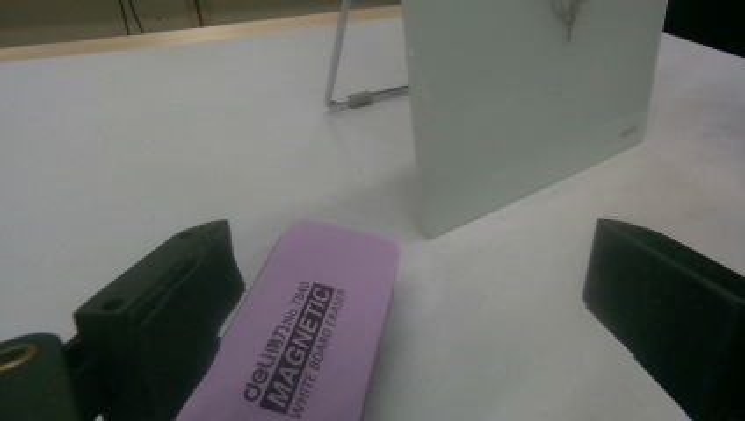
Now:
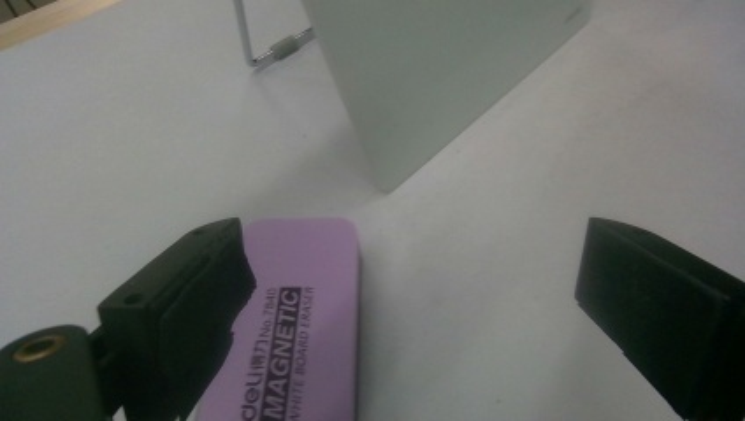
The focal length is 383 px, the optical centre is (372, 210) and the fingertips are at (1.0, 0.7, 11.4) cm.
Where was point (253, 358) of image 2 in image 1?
[271, 341]
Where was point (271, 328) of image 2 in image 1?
[295, 318]
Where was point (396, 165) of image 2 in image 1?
[444, 213]
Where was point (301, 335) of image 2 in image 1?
[324, 332]
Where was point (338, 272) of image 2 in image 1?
[373, 284]
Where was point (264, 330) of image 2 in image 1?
[288, 318]
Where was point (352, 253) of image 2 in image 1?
[390, 272]
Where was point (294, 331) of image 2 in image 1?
[318, 327]
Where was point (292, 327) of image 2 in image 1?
[317, 322]
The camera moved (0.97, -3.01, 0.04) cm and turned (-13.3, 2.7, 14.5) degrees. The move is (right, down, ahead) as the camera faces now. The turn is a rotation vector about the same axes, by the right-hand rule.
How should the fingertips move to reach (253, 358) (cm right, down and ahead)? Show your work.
Same point in image 1: (271, 341)
Lens distortion: small
With the camera's turn undone = (271, 341) rotated by (13.3, -2.7, -14.5) degrees = (282, 271)
Shift in y = 271 - 358 = -87 px
Pixels from centre = 271 - 210 = 61 px
Depth = (focal length * move down - pixels from centre * move ahead) / shift = (383 * (-3.01) - 61 * 0.04) / (-87) = (-1152.83 - 2.44) / (-87) = -1155.27 / (-87) = 13.3 cm
Right of the camera = (x - centre x) * depth / focal length = (253 - 372) * 13.3 / 383 = -4.1 cm
Down from the camera = (y - centre y) * depth / focal length = (358 - 210) * 13.3 / 383 = 5.1 cm
From the fingertips = (right, down, depth) - fingertips = (-4.1, 5.1, 13.3) - (1.0, 0.7, 11.4) = (-5.1, 4.4, 1.9) cm
Would the fingertips close on that exact spot? no
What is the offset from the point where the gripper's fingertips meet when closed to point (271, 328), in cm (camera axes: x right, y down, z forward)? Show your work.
Same point in image 1: (295, 318)
Lens distortion: small
With the camera's turn undone = (295, 318) rotated by (13.3, -2.7, -14.5) degrees = (297, 245)
Shift in y = 245 - 328 = -83 px
Pixels from centre = 245 - 210 = 35 px
Depth = (focal length * move down - pixels from centre * move ahead) / shift = (383 * (-3.01) - 35 * 0.04) / (-83) = (-1152.83 - 1.4) / (-83) = -1154.23 / (-83) = 13.9 cm
Right of the camera = (x - centre x) * depth / focal length = (271 - 372) * 13.9 / 383 = -3.7 cm
Down from the camera = (y - centre y) * depth / focal length = (328 - 210) * 13.9 / 383 = 4.3 cm
From the fingertips = (right, down, depth) - fingertips = (-3.7, 4.3, 13.9) - (1.0, 0.7, 11.4) = (-4.7, 3.6, 2.5) cm
Would the fingertips close on that exact spot? no
